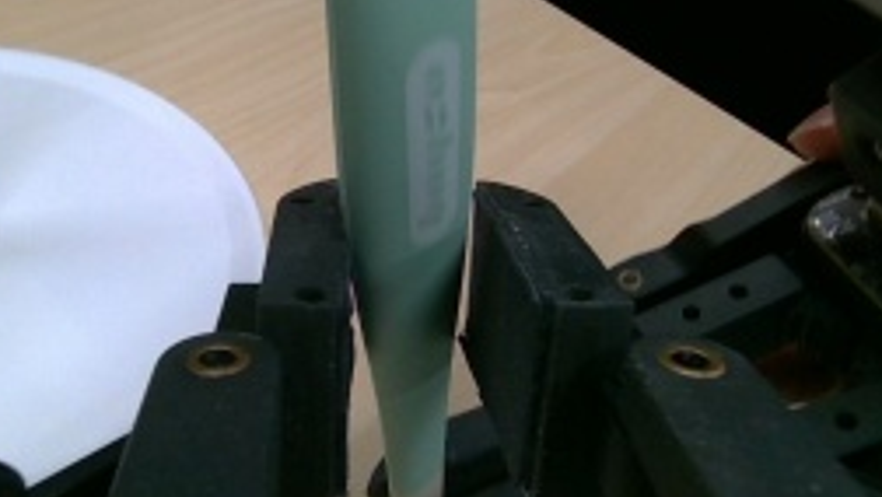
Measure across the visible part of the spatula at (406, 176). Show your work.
Actual size ≈ 1.6 cm
Edges: (341, 176), (470, 176)
Size in pixels = 470 − 341 = 129 px
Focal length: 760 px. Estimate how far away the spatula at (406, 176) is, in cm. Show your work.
Depth = focal length × actual size ÷ size in pixels = 760 × 1.6 ÷ 129 = 9.4 cm
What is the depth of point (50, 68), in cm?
31.8
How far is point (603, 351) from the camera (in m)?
0.079
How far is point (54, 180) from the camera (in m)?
0.278
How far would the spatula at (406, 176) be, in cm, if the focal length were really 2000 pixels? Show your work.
Depth = focal length × actual size ÷ size in pixels = 2000 × 1.6 ÷ 129 = 24.8 cm
